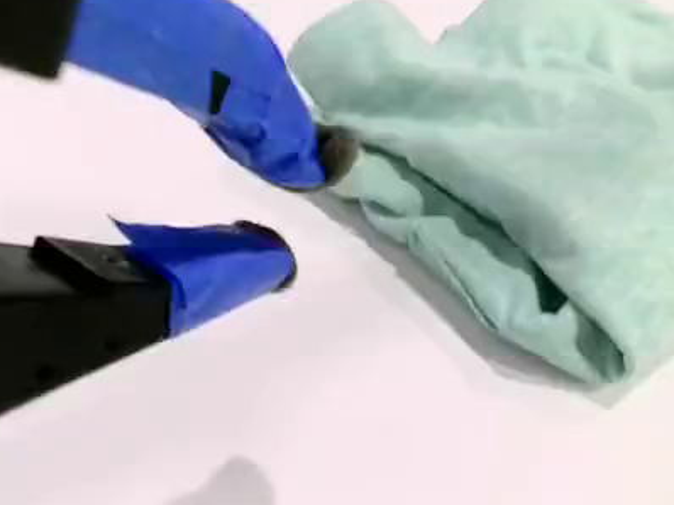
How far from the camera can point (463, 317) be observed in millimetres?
192

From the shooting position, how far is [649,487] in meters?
0.15

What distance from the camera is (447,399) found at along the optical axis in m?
0.17

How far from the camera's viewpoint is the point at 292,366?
0.605 feet

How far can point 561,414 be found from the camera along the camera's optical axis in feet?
0.54

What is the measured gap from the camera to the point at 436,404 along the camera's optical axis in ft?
0.56

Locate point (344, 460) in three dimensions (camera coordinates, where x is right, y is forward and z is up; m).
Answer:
(0.002, 0.162, -0.052)

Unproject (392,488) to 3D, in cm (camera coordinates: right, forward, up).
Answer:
(1.2, 15.5, -5.6)

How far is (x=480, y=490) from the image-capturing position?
15.2 cm

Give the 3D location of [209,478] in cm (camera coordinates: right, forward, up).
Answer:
(-2.9, 16.5, -5.7)

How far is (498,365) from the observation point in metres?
0.18

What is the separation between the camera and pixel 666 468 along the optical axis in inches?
5.93
